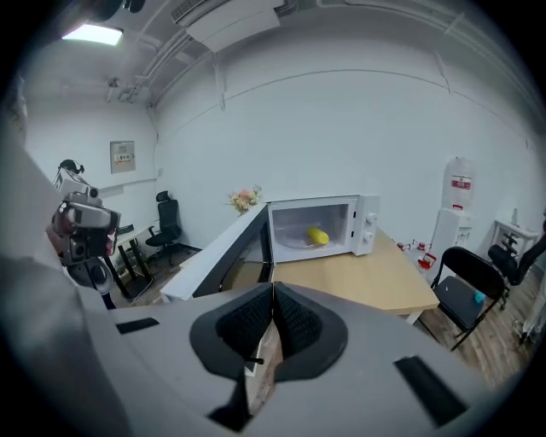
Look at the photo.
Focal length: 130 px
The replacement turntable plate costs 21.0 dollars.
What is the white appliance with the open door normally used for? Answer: Heating food
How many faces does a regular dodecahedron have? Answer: Twelve
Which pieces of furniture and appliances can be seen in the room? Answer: Microwave, tables, chairs, water dispenser
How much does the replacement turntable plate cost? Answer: 21.0 dollars
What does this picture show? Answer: A wide-angle view past a gripper's dark jaws of a white-walled room, with an open microwave holding a yellow item on a wooden-topped table.
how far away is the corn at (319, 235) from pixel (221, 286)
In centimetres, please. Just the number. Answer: 42.7
